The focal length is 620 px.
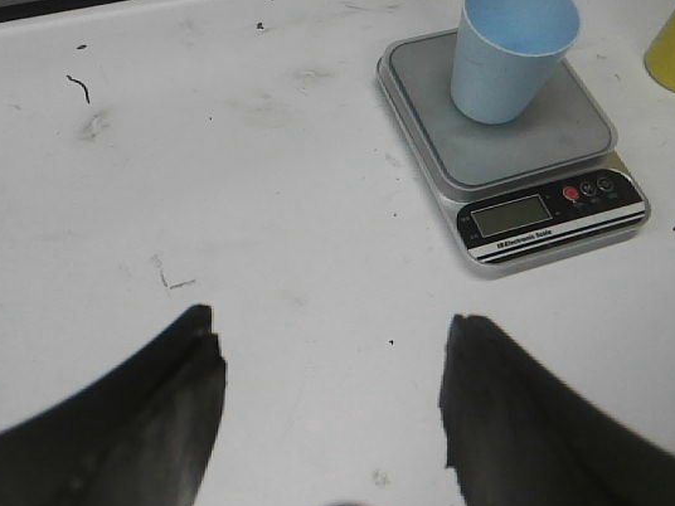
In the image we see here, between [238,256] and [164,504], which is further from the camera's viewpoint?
[238,256]

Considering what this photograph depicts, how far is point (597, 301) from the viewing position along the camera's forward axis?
0.426m

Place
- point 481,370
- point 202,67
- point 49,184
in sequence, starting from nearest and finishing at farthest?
point 481,370 < point 49,184 < point 202,67

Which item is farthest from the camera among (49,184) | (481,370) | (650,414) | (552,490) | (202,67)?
(202,67)

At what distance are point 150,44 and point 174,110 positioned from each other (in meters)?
0.074

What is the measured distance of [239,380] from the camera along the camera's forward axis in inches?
15.21

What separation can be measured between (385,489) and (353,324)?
9.9cm

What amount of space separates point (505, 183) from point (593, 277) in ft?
0.298

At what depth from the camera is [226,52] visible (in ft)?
1.675

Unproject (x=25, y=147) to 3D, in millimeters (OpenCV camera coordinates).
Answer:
(-228, -77, 454)

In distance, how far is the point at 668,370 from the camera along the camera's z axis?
40.7 centimetres

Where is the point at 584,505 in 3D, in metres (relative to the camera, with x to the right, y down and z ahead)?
(0.028, 0.029, 0.073)

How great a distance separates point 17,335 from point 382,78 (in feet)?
1.017

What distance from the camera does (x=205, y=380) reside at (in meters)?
0.110

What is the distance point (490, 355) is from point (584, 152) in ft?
1.255

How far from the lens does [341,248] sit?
43.2cm

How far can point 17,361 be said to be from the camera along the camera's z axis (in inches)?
15.11

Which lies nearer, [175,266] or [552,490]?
[552,490]

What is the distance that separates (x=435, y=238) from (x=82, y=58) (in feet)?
1.045

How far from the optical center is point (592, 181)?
446 millimetres

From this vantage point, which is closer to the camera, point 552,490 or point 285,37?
point 552,490

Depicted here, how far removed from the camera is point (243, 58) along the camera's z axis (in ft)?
1.666

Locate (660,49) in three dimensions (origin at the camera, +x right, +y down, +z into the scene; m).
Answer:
(0.272, -0.171, 0.511)
